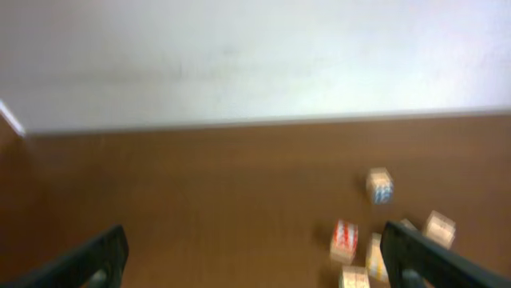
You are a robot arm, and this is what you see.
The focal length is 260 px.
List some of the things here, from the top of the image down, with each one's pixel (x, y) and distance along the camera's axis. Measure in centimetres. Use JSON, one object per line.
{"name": "beige block", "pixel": [378, 178], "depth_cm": 44.0}
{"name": "beige block", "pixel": [441, 230], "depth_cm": 36.7}
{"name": "red and white box", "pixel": [343, 243], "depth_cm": 35.7}

